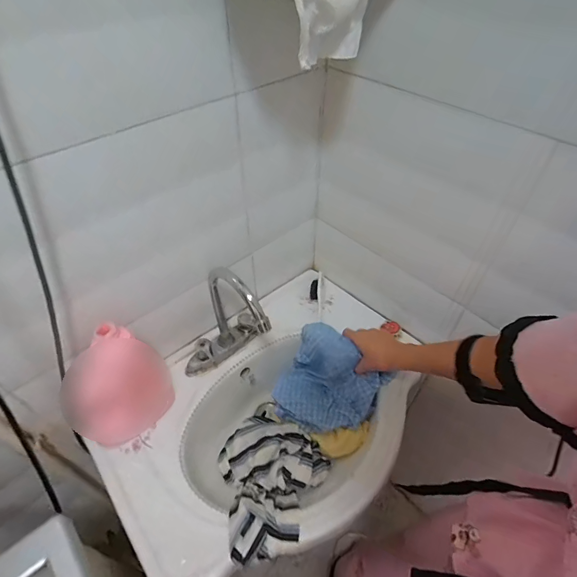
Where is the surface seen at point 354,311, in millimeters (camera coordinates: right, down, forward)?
(152, 54, 829)

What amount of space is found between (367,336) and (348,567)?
66.8cm

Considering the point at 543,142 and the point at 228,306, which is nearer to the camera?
the point at 543,142

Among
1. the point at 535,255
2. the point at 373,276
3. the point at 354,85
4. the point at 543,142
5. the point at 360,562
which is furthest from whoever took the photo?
the point at 360,562

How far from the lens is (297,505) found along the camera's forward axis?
22.06 inches

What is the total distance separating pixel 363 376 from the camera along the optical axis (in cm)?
68.9

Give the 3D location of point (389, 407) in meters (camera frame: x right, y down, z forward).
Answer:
(0.178, 0.209, 0.630)

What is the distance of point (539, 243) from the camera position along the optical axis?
18.88 inches

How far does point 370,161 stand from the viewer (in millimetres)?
626

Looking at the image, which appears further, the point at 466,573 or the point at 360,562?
the point at 360,562

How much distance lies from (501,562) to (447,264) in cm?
41.4

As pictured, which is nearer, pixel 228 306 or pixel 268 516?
pixel 268 516

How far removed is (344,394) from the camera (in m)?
0.697

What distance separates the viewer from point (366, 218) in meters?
0.713

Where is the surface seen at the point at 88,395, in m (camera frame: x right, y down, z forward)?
(-0.332, 0.178, 0.595)

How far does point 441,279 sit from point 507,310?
0.383ft

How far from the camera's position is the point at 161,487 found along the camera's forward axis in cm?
55.8

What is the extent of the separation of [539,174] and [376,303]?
42.9 cm

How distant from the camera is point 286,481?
594 mm

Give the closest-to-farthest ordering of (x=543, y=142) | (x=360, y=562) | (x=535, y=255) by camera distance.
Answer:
(x=543, y=142), (x=535, y=255), (x=360, y=562)

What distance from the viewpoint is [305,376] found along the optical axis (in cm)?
73.5

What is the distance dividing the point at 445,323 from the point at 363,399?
8.28 inches

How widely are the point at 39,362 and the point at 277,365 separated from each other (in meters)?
0.602
